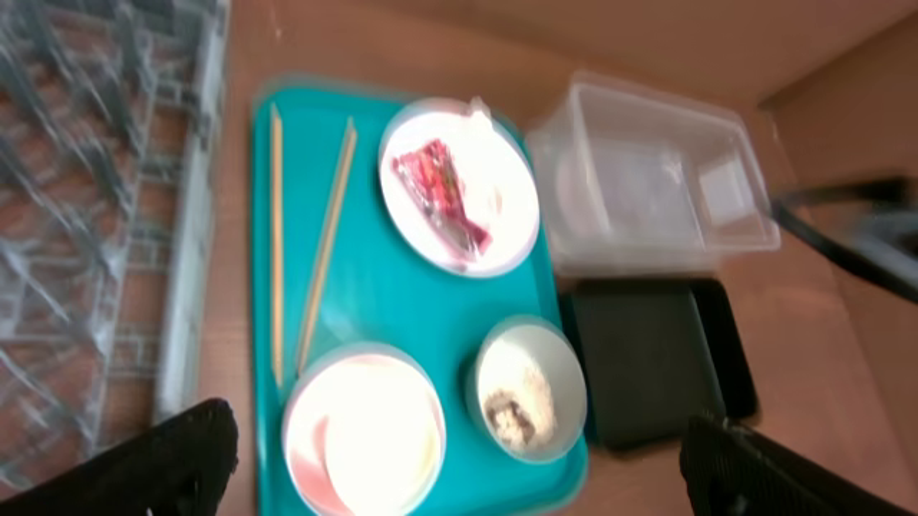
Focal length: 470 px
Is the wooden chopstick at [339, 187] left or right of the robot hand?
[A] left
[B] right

[A]

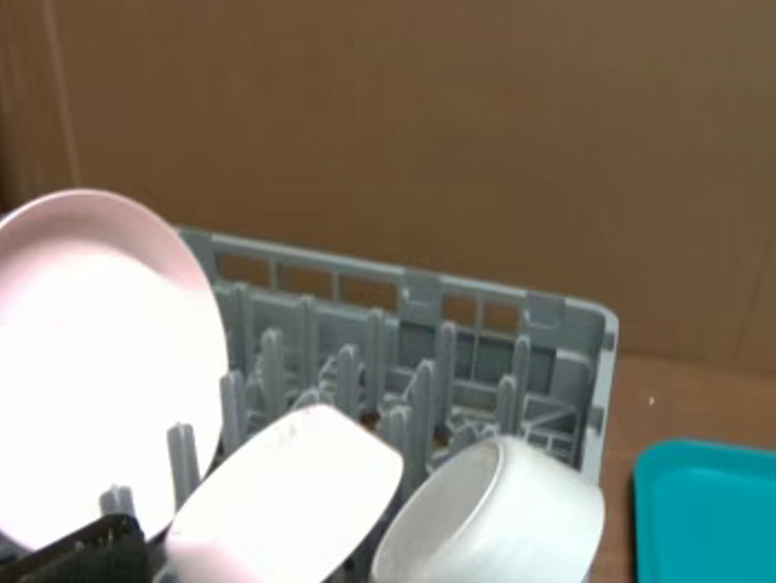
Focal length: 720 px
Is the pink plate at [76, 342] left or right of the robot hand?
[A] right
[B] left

[B]

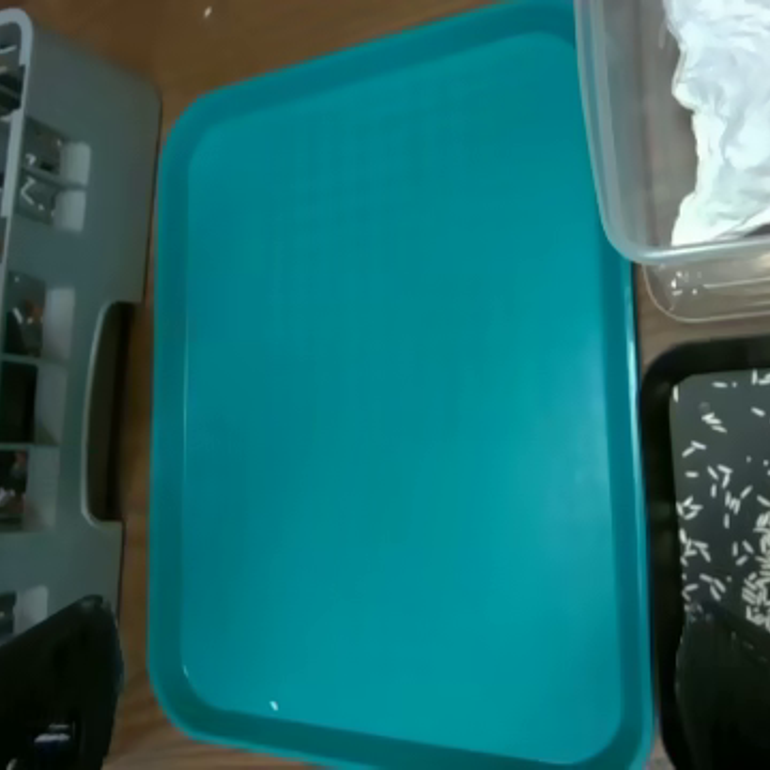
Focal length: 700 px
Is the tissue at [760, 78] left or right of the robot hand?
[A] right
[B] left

[A]

